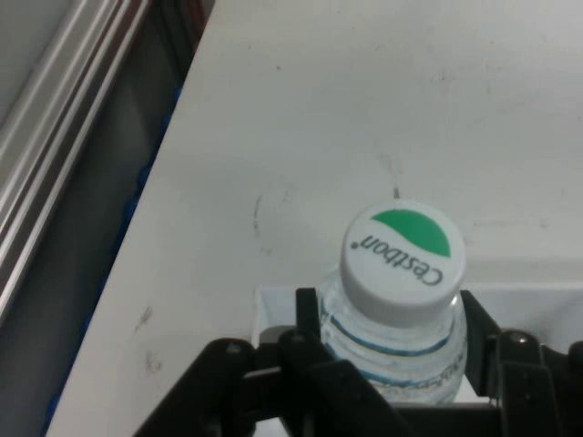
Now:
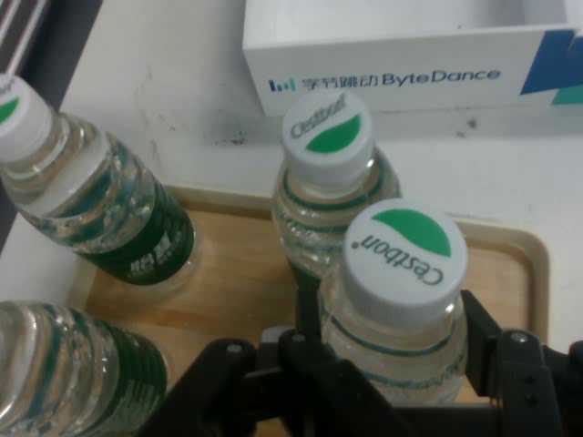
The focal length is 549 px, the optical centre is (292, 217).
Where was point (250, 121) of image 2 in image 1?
out of view
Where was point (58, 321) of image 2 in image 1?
out of view
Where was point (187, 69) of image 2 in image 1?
out of view
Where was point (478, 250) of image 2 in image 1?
out of view
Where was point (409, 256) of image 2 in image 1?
moved
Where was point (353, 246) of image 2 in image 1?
moved
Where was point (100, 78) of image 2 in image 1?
out of view
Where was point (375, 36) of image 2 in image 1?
out of view
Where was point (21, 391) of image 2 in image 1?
out of view
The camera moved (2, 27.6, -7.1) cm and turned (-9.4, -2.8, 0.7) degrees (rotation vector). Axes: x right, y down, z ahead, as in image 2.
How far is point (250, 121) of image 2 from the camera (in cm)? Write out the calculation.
Same point in image 1: out of view, so can't triangulate
Estimated depth ≈ 41.3 cm
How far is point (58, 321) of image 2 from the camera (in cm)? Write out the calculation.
Same point in image 1: out of view, so can't triangulate
Estimated depth ≈ 22.9 cm
